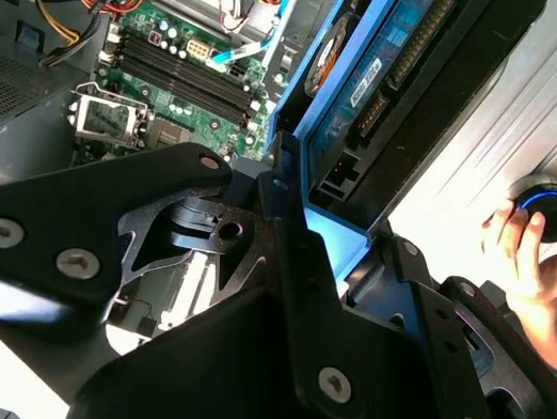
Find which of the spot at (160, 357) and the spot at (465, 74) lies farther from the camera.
spot at (465, 74)
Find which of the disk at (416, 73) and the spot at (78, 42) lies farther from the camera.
spot at (78, 42)
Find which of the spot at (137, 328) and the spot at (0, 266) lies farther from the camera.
spot at (137, 328)
